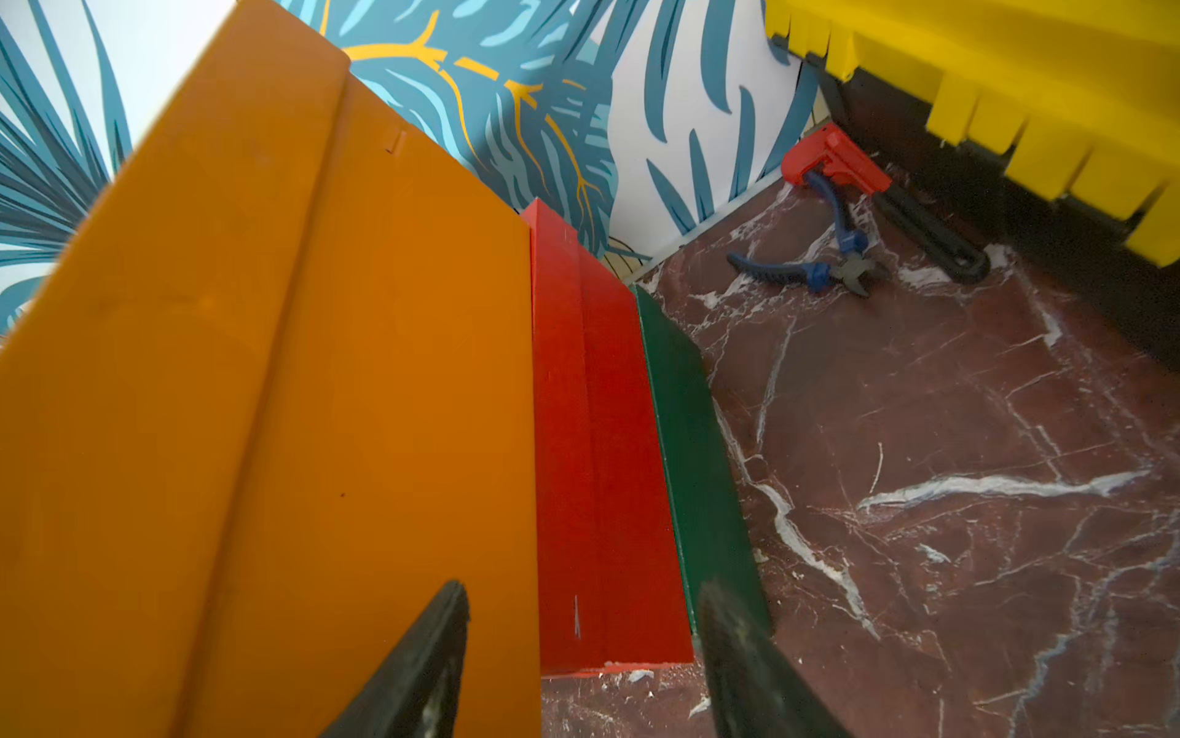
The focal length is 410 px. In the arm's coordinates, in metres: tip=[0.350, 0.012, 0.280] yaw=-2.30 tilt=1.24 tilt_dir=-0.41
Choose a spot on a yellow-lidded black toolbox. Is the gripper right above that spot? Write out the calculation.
Yellow-lidded black toolbox: at (1022, 96)
Going straight down, the gripper lands at: (873, 668)
Gap right in the image ≈ 0.159 m
Gap up in the image ≈ 0.177 m
Image right, in the arm's axes = (cos(yaw), sin(yaw)) = (cos(-2.30), sin(-2.30)) = (-0.666, -0.746)
Image up, in the arm's axes = (-sin(yaw), cos(yaw)) = (0.746, -0.666)
Move = gap right × image right + gap up × image up = 0.159 × (-0.666, -0.746) + 0.177 × (0.746, -0.666) = (0.026, -0.236) m
Goal = tip + move = (0.350, 0.012) + (0.026, -0.236) = (0.376, -0.224) m
Distance to move = √(0.026² + (-0.236)²) = 0.237 m
Lined up (within 0.02 m)? 0.237 ≥ 0.02, so no
